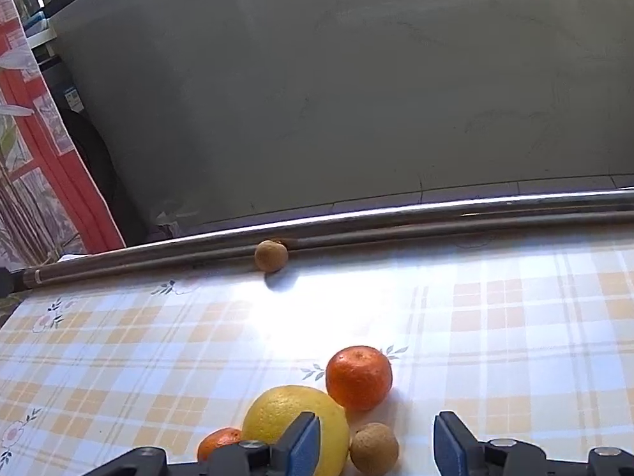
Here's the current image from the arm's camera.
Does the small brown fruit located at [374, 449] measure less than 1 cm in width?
No
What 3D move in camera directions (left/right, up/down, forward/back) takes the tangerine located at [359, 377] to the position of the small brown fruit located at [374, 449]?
Right 0.8 cm, then down 3.1 cm, then back 3.1 cm
